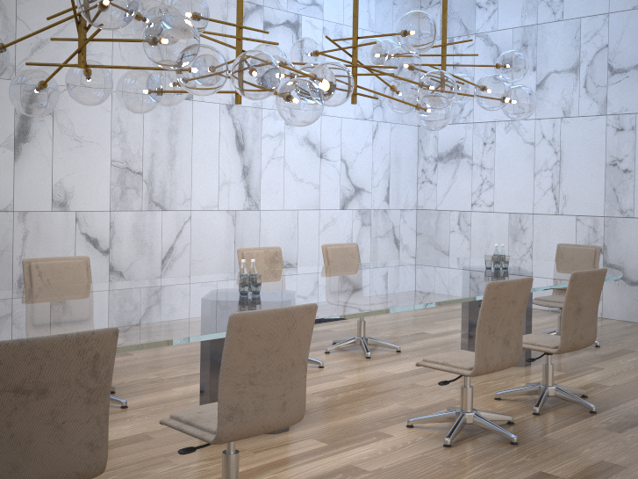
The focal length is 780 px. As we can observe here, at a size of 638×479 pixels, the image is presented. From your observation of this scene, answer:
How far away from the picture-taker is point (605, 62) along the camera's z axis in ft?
30.7

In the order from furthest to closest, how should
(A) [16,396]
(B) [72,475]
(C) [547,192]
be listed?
(C) [547,192] → (B) [72,475] → (A) [16,396]

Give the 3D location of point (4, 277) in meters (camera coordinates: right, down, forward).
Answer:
(-2.98, 0.35, 7.55)

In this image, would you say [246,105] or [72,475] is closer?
[72,475]

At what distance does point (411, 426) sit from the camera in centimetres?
503

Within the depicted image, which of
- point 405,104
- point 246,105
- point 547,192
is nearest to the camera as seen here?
point 405,104

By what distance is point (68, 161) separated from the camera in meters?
7.89

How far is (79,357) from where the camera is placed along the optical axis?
2817 millimetres

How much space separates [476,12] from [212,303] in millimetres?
7633

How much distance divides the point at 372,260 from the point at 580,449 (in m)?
6.53

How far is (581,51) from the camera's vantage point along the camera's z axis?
9.59m

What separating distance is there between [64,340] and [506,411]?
3.54 meters

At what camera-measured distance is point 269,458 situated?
4452mm

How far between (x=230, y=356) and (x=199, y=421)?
1.46 ft

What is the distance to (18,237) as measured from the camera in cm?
761

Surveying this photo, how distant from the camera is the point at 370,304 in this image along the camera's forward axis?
4.65 meters

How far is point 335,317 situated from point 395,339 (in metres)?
3.90

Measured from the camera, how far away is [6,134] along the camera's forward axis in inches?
294

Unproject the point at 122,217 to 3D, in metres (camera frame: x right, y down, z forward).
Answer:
(-2.08, -0.24, 8.34)

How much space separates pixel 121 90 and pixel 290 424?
240cm

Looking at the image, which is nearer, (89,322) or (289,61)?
(89,322)

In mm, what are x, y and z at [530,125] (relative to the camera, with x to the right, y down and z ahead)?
(2808, -1513, 10168)

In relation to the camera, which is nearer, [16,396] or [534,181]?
[16,396]
